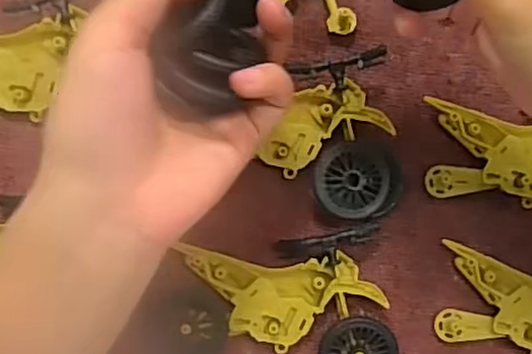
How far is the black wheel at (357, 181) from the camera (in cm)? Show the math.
Edges: (312, 181), (402, 181)
True span ≈ 4.4 cm
Span in the image = 402 - 312 = 90 px
Focal length ≈ 670 px
Depth = focal length · true span / span in the image = 670 · 4.4 / 90 = 32.8 cm
